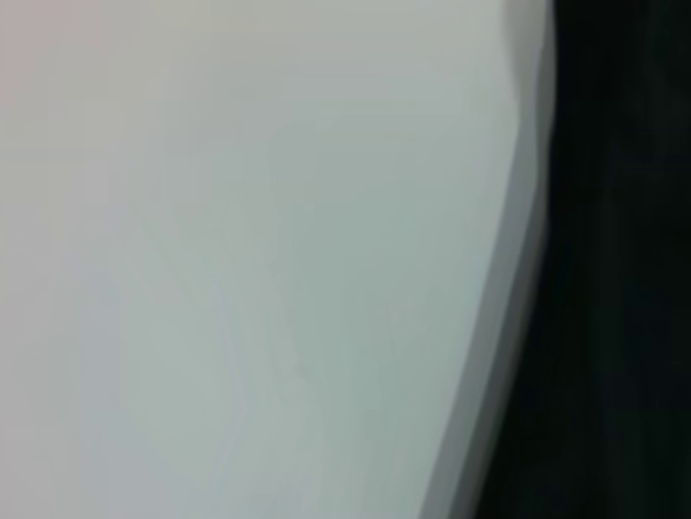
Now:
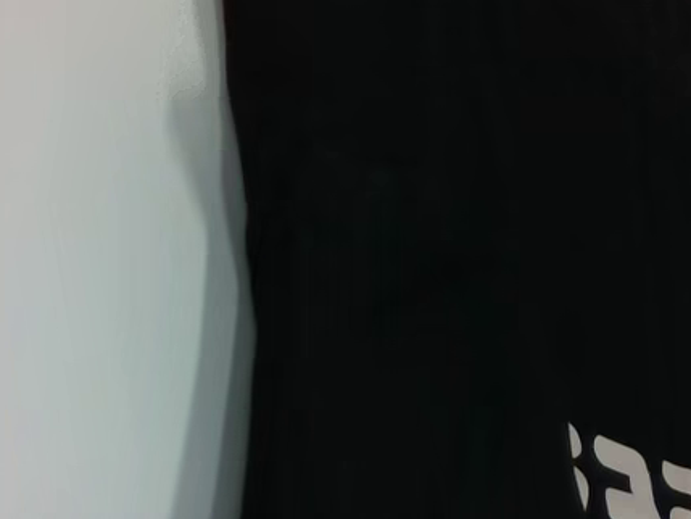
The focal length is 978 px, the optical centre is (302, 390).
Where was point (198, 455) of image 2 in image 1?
[486, 315]
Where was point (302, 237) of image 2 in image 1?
[606, 140]
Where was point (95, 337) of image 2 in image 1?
[421, 185]
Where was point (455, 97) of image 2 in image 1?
out of view
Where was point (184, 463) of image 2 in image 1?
[474, 319]
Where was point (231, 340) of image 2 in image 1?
[524, 222]
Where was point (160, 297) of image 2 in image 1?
[474, 165]
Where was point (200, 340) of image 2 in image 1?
[501, 214]
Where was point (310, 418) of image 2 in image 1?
[589, 306]
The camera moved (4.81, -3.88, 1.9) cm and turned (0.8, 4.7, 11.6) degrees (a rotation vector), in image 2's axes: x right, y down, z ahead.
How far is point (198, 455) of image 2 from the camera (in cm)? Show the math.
Match in image 1: (486, 315)
Lens distortion: small
Corrected for the turn = (486, 315) rotated by (-0.8, -4.7, -11.6) degrees = (387, 302)
Disparity in x = 387 - 198 = 189 px
Pixels from centre = 387 - 302 = 85 px
Depth = (focal length * move right - pixels from centre * move ahead) / disparity = (978 * 4.81 - 85 * 1.9) / 189 = (4704.18 - 161.5) / 189 = 4542.68 / 189 = 24.0 cm
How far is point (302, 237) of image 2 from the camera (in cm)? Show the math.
Match in image 1: (606, 140)
Lens distortion: small
Corrected for the turn = (606, 140) rotated by (-0.8, -4.7, -11.6) degrees = (466, 112)
Disparity in x = 466 - 302 = 164 px
Pixels from centre = 466 - 302 = 164 px
Depth = (focal length * move right - pixels from centre * move ahead) / disparity = (978 * 4.81 - 164 * 1.9) / 164 = (4704.18 - 311.6) / 164 = 4392.58 / 164 = 26.8 cm
